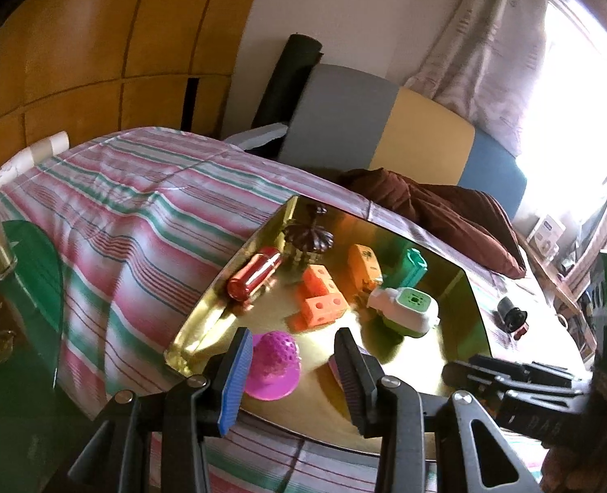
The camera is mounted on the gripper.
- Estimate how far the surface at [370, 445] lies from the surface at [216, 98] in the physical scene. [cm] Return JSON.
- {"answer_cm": 149.2}
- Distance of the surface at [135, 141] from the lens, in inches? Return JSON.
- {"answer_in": 19.7}
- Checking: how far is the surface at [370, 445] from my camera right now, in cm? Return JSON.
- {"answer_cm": 15.2}
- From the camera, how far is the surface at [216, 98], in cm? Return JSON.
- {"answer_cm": 114.9}
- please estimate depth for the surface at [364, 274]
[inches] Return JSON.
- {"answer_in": 11.0}
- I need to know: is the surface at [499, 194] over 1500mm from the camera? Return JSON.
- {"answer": false}
